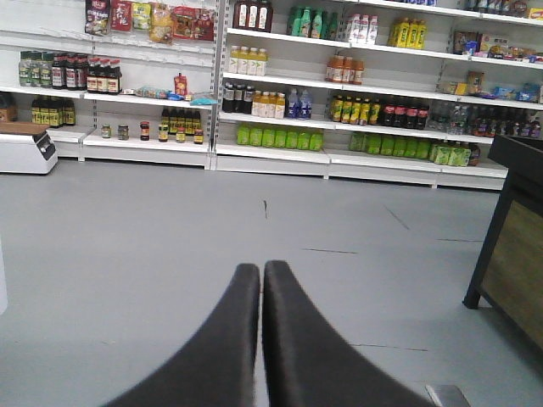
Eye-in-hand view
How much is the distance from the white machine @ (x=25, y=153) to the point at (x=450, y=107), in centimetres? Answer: 305.6 centimetres
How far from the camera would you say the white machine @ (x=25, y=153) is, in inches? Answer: 102.5 inches
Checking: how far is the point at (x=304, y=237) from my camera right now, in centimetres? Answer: 226.2 centimetres
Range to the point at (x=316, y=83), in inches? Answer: 121.4 inches
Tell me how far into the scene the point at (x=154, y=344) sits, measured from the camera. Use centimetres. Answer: 139.4 centimetres
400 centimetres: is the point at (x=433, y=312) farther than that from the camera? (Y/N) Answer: N
